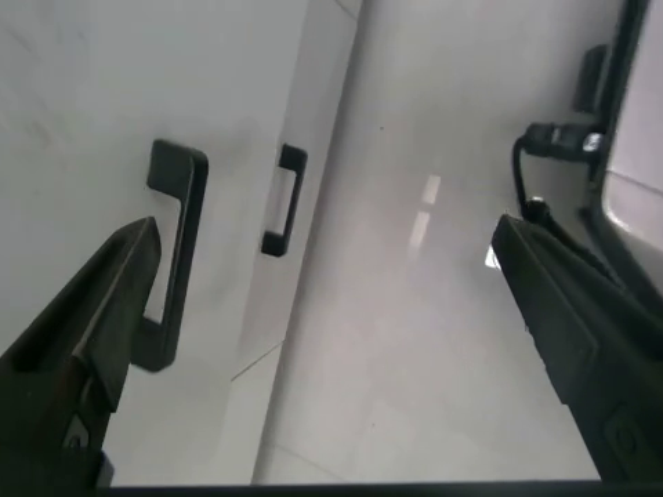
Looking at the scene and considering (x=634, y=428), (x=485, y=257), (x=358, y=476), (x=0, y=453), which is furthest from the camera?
(x=358, y=476)

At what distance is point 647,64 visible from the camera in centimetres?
32.5

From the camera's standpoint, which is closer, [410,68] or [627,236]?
[627,236]

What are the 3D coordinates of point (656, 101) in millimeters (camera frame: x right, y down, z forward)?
(219, -99, 326)

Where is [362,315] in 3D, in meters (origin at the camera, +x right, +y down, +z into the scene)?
(0.041, 0.093, 0.646)

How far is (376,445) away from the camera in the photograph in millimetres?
664

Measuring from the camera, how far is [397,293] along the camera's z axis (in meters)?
0.628

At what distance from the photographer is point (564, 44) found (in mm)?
530

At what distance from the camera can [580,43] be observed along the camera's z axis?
52.6cm

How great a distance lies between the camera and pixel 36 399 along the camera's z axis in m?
0.066

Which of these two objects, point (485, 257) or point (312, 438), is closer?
point (485, 257)

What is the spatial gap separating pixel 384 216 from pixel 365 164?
73 millimetres

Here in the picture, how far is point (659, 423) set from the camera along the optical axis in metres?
0.074

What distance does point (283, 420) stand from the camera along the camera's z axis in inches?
28.00

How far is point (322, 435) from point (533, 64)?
1.881 ft

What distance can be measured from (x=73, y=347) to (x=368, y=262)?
563 millimetres

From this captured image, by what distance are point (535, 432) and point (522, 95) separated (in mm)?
409

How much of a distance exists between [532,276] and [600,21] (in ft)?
1.795

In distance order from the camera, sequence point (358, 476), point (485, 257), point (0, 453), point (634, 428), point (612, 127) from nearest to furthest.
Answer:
point (0, 453), point (634, 428), point (612, 127), point (485, 257), point (358, 476)

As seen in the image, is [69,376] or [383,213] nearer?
[69,376]

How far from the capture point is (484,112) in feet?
1.870

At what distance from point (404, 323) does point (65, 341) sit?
0.575m

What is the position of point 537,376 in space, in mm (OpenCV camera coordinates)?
(249, 155, 574)
